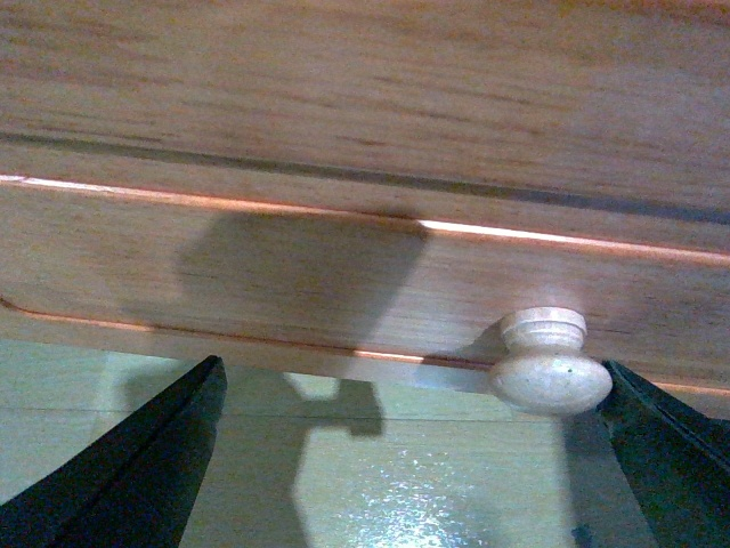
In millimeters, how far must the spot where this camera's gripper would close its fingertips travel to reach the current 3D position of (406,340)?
12

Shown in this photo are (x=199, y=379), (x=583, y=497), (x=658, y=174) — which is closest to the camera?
(x=658, y=174)

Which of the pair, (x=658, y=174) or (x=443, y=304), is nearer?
(x=658, y=174)

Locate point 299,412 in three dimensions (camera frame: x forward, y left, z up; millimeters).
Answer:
(385, 55, -112)

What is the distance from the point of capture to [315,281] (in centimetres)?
8.7

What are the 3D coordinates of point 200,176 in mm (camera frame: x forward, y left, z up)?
(68, 25, 16)

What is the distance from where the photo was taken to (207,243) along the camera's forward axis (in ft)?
0.27

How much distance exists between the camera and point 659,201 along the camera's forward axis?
0.206 feet

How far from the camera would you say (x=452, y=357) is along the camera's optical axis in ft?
0.39

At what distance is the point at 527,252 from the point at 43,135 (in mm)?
75

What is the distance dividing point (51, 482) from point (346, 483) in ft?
1.07

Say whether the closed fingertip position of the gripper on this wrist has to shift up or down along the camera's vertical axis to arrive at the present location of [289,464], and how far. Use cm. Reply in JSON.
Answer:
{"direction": "down", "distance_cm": 12.6}

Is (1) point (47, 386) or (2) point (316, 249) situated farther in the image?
(1) point (47, 386)

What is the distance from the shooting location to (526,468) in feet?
1.21

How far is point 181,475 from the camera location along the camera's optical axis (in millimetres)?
83

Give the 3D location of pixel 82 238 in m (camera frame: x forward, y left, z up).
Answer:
(0.084, 0.053, 0.008)

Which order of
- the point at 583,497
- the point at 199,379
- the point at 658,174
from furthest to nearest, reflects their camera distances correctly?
the point at 583,497 → the point at 199,379 → the point at 658,174

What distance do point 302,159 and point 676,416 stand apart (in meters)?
0.08

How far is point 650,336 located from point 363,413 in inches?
12.43

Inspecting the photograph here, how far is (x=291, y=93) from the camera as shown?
56mm

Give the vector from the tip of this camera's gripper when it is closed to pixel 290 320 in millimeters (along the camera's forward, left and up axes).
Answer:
(7, 27, 12)

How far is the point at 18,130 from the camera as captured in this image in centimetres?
6.5

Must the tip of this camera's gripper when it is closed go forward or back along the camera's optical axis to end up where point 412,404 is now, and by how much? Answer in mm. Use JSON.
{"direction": "forward", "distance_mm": 289}

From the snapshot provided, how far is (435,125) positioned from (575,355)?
2.04 inches

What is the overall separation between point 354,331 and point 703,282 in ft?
0.23

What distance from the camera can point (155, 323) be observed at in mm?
122

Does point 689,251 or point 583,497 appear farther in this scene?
point 583,497
